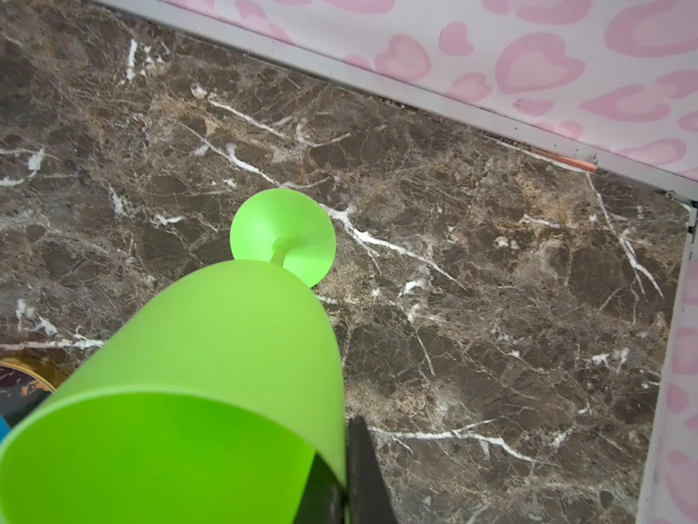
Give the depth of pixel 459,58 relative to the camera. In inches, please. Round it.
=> 12 inches
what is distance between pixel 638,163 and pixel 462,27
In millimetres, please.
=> 277 millimetres
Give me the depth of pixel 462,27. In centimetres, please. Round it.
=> 27 centimetres
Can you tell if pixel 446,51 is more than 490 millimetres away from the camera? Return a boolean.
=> false
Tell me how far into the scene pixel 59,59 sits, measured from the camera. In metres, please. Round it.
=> 0.30 metres
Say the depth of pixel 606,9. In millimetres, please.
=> 228 millimetres
